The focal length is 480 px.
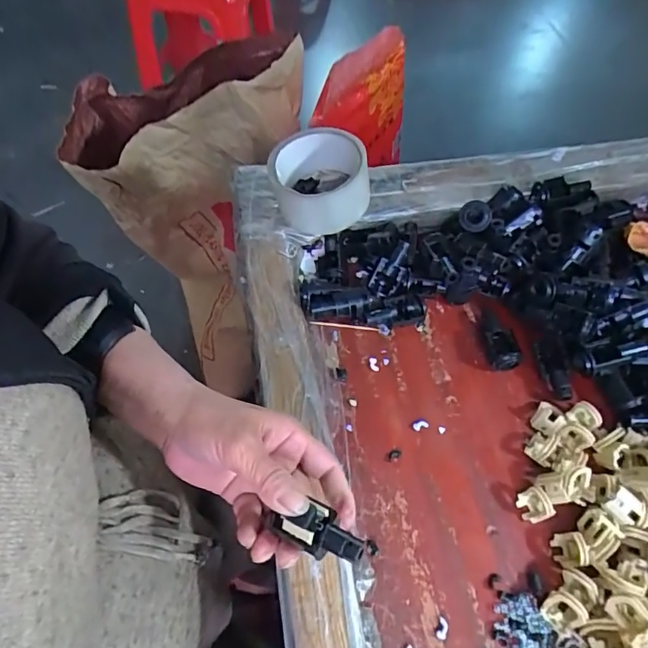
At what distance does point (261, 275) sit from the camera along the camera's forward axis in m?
0.43

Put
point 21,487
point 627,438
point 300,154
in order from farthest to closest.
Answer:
point 300,154 > point 627,438 > point 21,487

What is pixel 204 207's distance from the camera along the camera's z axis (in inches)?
34.41

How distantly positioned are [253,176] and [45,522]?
37.6 cm

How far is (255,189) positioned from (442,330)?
0.23 meters

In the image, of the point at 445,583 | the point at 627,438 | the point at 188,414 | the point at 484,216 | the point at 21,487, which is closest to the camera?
the point at 21,487

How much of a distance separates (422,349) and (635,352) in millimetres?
167

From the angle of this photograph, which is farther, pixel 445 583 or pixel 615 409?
pixel 615 409

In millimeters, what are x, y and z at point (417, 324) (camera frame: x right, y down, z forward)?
(82, 0, 425)

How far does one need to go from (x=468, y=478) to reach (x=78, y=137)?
736 millimetres

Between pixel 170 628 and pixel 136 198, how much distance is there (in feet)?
2.02

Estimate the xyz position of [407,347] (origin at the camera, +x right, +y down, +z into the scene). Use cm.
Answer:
(7.3, 2.0, 41.9)

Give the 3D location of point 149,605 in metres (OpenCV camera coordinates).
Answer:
(-0.106, 0.171, 0.292)

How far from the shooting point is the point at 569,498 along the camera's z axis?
342 millimetres

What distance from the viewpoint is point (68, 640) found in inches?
7.37

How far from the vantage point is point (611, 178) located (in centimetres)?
48.6

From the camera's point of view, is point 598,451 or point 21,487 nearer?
point 21,487

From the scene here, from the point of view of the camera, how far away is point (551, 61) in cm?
236.1

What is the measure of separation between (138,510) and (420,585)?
193mm

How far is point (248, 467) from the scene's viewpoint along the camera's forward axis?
264mm

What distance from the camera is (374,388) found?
399 millimetres

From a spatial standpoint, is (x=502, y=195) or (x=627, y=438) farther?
(x=502, y=195)

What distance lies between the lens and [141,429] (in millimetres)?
305
